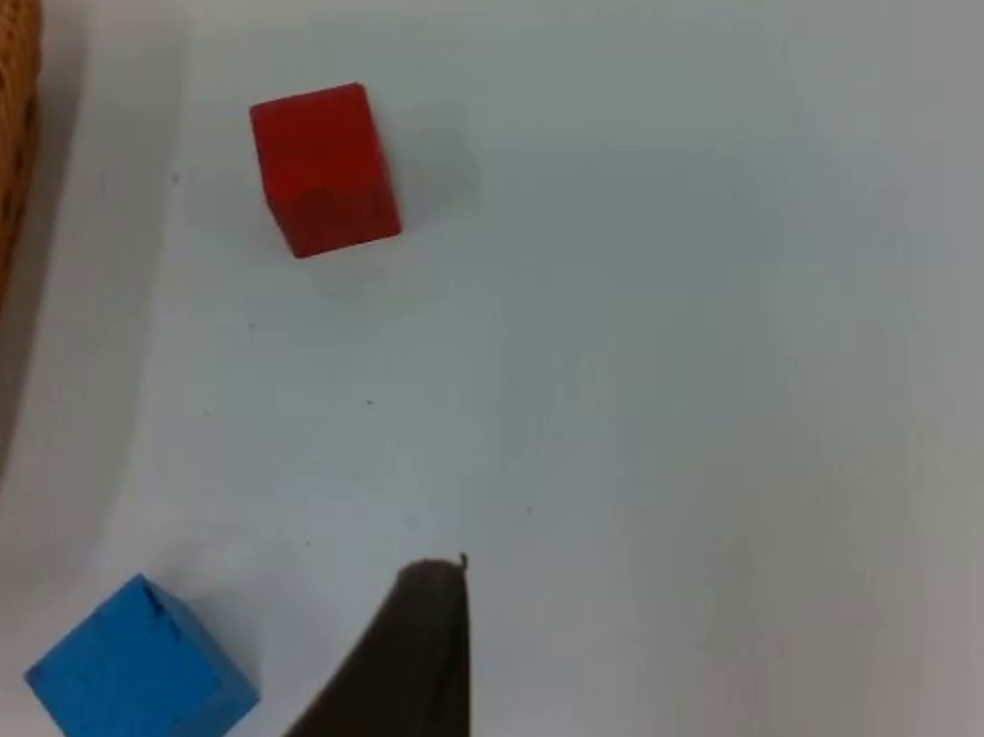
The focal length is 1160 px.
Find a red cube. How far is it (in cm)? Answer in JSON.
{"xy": [324, 170], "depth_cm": 46.2}
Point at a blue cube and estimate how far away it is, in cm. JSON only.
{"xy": [145, 675], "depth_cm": 38.4}
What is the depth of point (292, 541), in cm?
45.0
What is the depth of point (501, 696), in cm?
42.0
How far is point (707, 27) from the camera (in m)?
0.543
